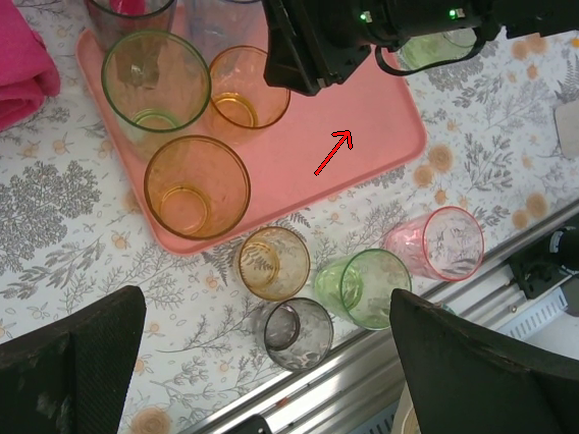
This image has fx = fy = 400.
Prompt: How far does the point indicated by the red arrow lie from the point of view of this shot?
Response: 511 mm

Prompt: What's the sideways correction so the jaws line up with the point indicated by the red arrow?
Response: 104 mm right

